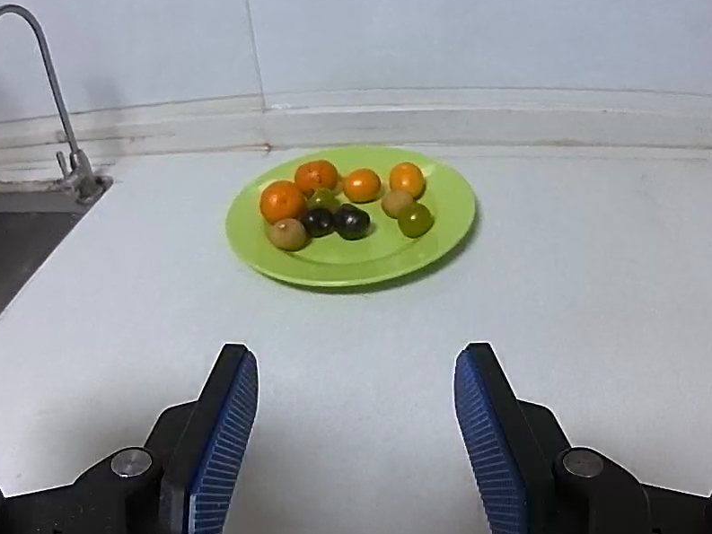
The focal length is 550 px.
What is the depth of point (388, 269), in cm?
40.2
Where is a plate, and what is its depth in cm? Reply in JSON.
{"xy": [438, 239], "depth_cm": 43.0}
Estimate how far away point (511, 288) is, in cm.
39.6
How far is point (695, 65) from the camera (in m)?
0.52
